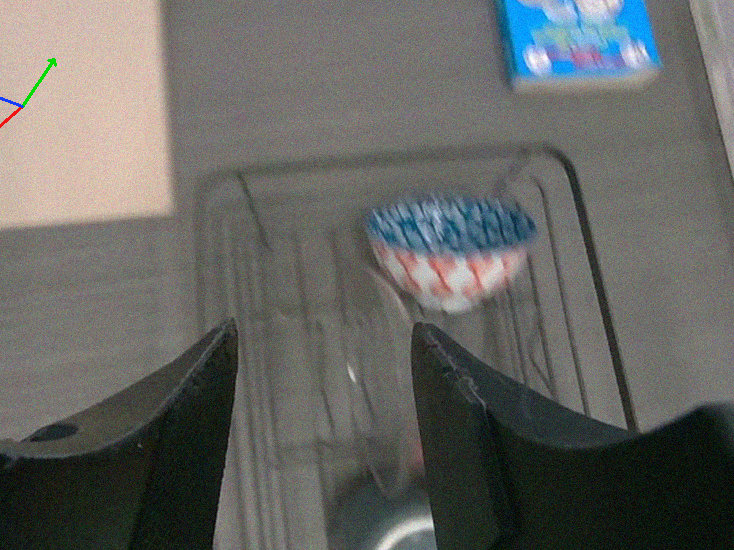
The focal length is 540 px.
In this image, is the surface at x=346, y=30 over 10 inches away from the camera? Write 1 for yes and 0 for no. 1
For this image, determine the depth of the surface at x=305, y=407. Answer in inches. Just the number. 16.4
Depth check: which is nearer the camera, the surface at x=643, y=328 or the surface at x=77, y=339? surface at x=77, y=339
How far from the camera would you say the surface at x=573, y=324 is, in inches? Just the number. 18.0
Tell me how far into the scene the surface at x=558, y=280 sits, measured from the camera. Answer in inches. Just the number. 18.3
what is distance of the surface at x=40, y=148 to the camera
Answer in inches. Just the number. 16.6
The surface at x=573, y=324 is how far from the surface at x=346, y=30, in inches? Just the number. 12.9
